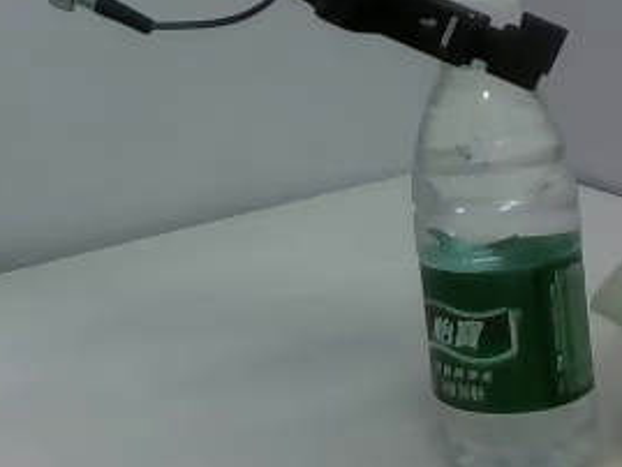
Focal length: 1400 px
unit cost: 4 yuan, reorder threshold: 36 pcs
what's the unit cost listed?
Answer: 4 yuan
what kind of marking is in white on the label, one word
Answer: Text
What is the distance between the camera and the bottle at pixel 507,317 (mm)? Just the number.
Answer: 493
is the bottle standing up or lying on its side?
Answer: It's standing upright.
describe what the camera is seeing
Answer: A clear plastic bottle with a green label stands on a white surface against a plain grey background, with a black device and a thin cable across the top of the view.
